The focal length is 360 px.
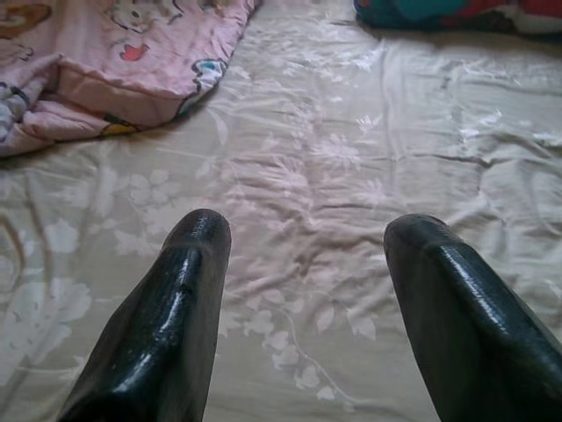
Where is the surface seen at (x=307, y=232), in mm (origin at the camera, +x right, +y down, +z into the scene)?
(36, 30, 473)

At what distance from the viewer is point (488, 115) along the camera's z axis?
0.676 meters

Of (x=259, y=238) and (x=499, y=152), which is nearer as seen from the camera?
(x=259, y=238)

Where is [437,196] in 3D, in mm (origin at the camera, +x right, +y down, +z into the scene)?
(236, -21, 528)

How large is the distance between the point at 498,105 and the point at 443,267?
2.557 feet

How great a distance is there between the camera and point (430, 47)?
2.807ft

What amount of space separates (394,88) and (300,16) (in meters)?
0.405

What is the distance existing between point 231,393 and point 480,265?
32.9cm

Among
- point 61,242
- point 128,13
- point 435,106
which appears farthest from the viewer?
point 128,13

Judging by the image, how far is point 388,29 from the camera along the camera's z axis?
3.009ft

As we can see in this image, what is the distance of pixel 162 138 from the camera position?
0.588 meters

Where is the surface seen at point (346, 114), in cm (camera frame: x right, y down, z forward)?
(12.4, -17.9, 66.2)

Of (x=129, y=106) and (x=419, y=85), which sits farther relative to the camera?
(x=419, y=85)

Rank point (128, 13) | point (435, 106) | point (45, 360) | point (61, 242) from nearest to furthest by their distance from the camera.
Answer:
point (45, 360) < point (61, 242) < point (435, 106) < point (128, 13)

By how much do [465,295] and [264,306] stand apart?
0.353 m

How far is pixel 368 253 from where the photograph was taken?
453mm

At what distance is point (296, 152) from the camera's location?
0.586 metres

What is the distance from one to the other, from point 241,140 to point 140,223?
0.223 meters

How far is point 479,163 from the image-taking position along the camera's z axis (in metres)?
0.586

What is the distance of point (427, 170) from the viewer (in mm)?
567

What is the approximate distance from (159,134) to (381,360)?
0.475 metres

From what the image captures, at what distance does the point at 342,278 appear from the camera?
0.428 m

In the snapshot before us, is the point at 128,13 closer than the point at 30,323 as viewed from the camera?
No
